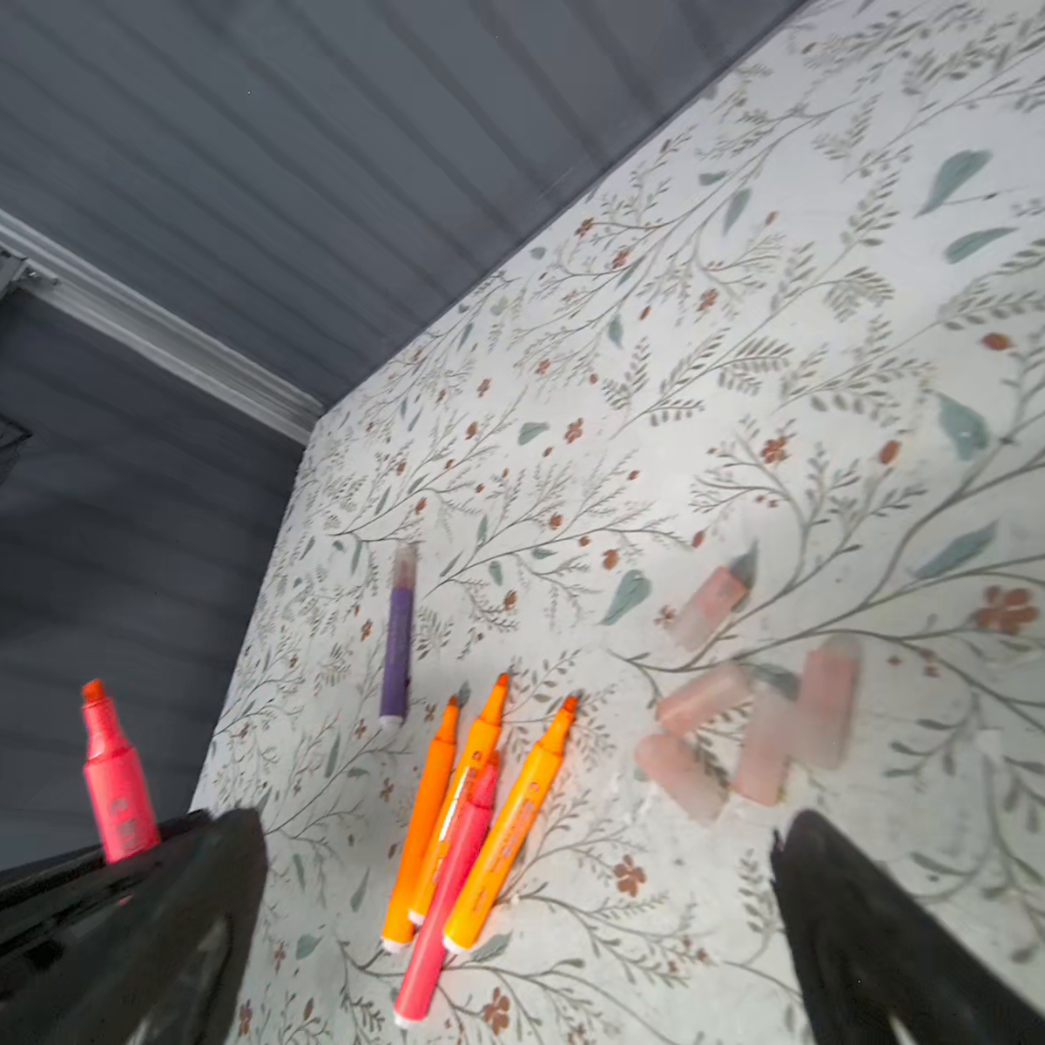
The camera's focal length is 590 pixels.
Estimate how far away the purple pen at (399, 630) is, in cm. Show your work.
True span ≈ 13.6 cm
Edge pixels: (392, 727), (407, 545)
Apparent span = √((407 − 392)² + (727 − 545)²) = 183 px
Depth = focal length × true span / apparent span = 590 × 13.6 / 183 = 43.8 cm
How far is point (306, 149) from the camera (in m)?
0.539
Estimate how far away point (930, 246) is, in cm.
25.1
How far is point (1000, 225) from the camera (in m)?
0.231
